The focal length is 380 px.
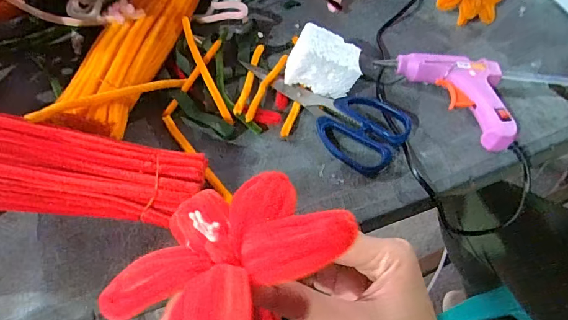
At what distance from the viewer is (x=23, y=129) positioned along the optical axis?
10.30 inches

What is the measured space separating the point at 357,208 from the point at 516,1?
1.144 ft

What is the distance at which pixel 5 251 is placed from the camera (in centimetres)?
27.3

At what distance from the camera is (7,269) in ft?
0.870

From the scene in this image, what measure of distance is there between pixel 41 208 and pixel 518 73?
456 mm

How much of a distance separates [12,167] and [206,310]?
0.178 m

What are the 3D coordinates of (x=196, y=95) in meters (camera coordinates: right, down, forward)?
(-0.083, -0.062, 0.365)

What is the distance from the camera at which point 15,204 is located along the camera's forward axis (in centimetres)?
24.8

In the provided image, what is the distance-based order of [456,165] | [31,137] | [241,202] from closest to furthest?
1. [241,202]
2. [31,137]
3. [456,165]

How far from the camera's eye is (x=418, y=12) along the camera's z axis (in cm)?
46.8

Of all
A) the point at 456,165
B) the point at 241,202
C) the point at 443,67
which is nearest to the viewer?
the point at 241,202

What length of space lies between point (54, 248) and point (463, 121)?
361mm

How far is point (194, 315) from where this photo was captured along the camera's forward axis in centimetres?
16.5

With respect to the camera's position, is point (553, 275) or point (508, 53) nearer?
point (508, 53)

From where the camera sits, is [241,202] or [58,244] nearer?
[241,202]

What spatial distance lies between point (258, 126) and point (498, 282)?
0.542m

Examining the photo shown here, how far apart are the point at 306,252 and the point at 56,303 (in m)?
0.187

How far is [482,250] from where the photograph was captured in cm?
65.3

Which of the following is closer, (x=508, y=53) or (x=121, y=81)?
(x=121, y=81)

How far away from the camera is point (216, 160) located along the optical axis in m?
0.333

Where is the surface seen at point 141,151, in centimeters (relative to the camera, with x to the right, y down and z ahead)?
(-10.3, -0.6, 27.7)

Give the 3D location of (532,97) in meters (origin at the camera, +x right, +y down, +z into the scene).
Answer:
(0.250, -0.063, 0.386)

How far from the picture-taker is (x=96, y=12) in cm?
37.5
